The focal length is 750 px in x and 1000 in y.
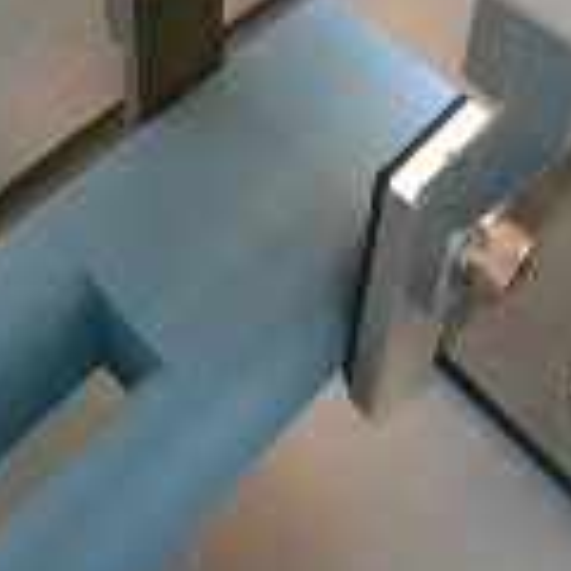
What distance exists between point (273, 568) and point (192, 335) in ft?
0.411

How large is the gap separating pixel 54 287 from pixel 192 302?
23 mm

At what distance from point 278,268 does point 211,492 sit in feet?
0.100

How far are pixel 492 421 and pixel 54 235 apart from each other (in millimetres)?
184

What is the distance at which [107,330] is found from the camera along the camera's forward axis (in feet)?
0.412

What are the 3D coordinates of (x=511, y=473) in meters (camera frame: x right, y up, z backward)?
(0.077, -0.048, -0.257)

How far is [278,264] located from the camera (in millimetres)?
127

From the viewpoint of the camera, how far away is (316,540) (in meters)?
0.234

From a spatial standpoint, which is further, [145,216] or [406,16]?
[406,16]

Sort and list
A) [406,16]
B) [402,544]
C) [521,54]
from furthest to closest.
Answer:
[406,16], [402,544], [521,54]

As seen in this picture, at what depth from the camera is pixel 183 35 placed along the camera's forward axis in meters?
0.144

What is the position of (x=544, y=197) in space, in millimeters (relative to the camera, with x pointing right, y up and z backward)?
(103, 25, -312)

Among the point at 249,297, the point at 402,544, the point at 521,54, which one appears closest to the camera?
the point at 521,54

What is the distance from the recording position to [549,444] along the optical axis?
0.256 metres

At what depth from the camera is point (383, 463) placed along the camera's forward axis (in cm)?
25.2

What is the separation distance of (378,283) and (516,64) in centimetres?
3.1

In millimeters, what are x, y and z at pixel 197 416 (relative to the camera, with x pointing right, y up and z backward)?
(-14, -15, -112)

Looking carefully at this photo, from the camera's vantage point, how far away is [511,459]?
26.0cm

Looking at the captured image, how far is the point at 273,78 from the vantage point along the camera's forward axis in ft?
0.496

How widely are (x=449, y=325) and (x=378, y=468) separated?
51 mm

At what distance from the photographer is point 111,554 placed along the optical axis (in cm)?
10.3

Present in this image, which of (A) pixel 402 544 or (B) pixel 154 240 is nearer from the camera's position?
(B) pixel 154 240

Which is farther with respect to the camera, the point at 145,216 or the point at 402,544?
the point at 402,544
